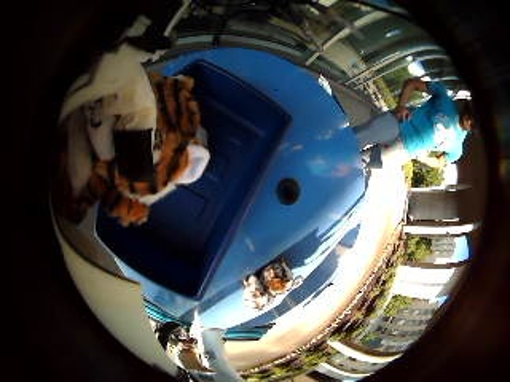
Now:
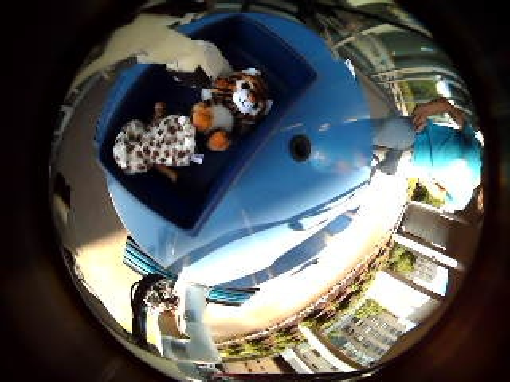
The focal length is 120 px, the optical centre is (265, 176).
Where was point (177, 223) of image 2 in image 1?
[184, 289]
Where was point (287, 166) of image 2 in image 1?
[278, 213]
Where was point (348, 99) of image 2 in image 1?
[328, 121]
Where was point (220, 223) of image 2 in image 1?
[224, 277]
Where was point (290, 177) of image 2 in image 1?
[284, 221]
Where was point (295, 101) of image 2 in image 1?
[272, 156]
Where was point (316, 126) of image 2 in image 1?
[301, 162]
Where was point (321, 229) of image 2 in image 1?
[326, 257]
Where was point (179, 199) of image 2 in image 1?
[180, 264]
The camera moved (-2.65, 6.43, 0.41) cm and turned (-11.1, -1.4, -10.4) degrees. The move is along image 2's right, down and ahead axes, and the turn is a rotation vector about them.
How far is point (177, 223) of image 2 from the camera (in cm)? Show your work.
Match in image 1: (184, 289)
Lens distortion: too large to triangulate
Estimated depth ≈ 15.5 cm
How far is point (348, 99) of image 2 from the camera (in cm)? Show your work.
Match in image 1: (328, 121)
Lens distortion: too large to triangulate
Estimated depth ≈ 37.5 cm
